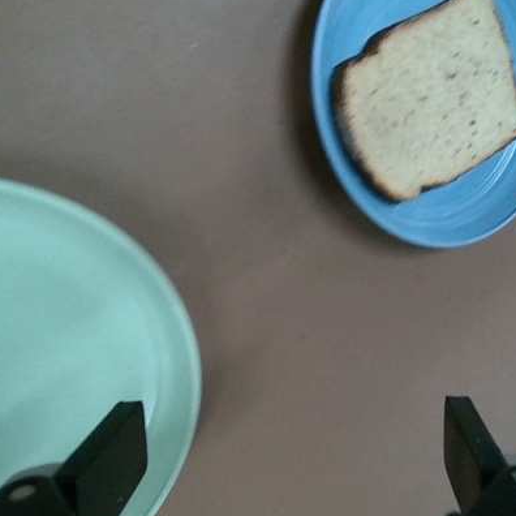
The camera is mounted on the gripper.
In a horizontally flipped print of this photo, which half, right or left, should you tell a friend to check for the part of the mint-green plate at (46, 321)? Right
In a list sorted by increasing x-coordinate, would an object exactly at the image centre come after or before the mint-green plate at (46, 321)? After
